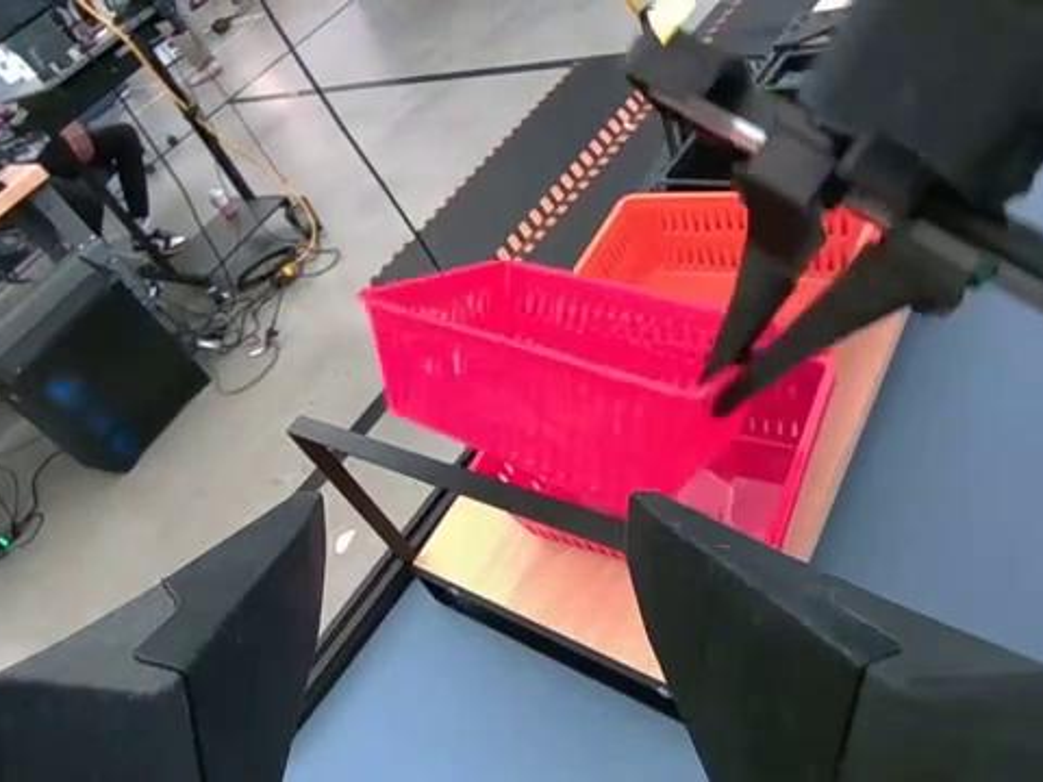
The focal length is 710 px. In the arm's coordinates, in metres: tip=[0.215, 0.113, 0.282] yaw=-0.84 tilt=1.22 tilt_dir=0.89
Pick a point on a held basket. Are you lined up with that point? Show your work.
Held basket: at (568, 392)
Going straight down, the gripper lands: below the image
Error right in the image ~ 0.005 m
Error up in the image ~ 0.131 m
Image right, in the arm's axes = (cos(yaw), sin(yaw)) = (cos(-0.84), sin(-0.84)) = (0.667, -0.745)
Image up, in the arm's axes = (-sin(yaw), cos(yaw)) = (0.745, 0.667)
Move = error right * image right + error up * image up = 0.005 * (0.667, -0.745) + 0.131 * (0.745, 0.667) = (0.101, 0.084) m
New position = tip + move = (0.215, 0.113) + (0.101, 0.084) = (0.316, 0.197) m
Distance to move = sqrt(0.101**2 + 0.084**2) = 0.131 m
Lined up (within 0.02 m)? 0.131 >= 0.02, so no
